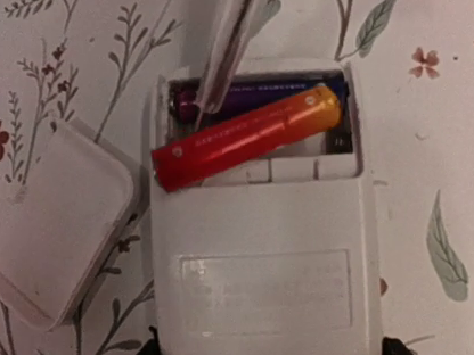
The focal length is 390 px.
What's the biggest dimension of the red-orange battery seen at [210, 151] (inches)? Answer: Roughly 1.8 in.
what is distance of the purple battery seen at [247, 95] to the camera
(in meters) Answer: Roughly 0.095 m.
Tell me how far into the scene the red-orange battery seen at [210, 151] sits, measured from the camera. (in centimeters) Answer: Roughly 8.5 cm.
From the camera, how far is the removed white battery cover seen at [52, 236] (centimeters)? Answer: Roughly 9.9 cm.
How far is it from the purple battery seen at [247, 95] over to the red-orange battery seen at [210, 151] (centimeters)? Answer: Roughly 1.9 cm.
